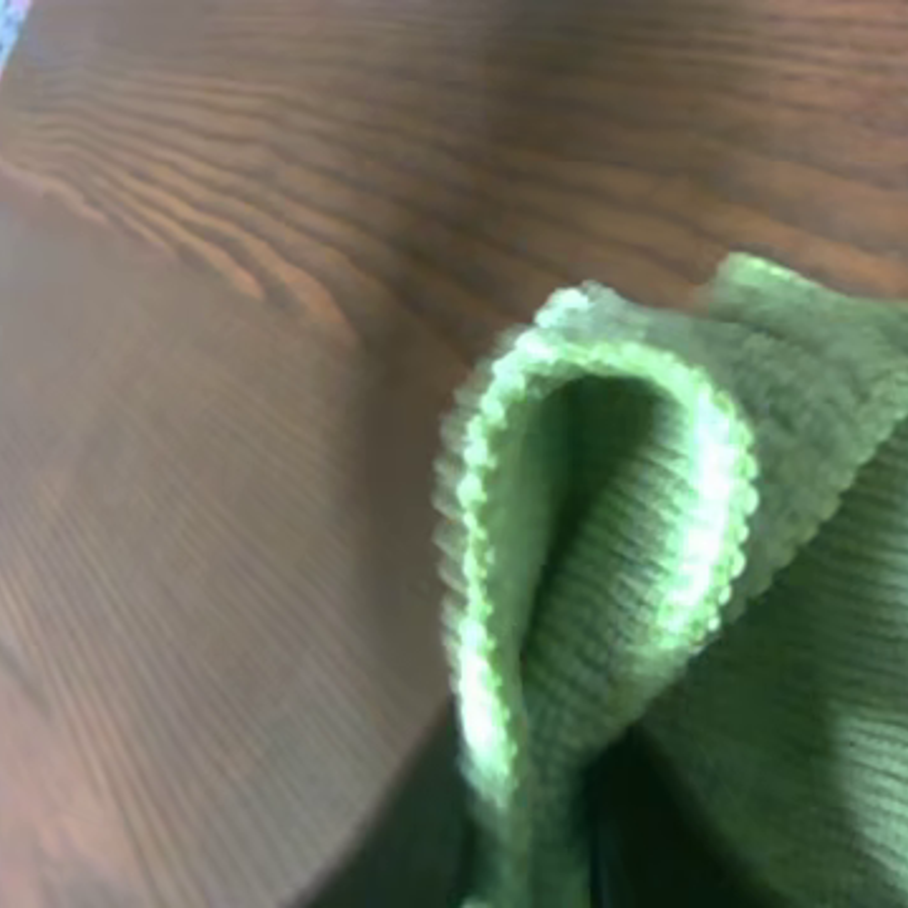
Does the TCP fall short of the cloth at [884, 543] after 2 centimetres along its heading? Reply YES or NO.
YES
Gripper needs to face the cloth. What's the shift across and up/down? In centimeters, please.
The offset is 5.8 centimetres to the right and 0.4 centimetres up.
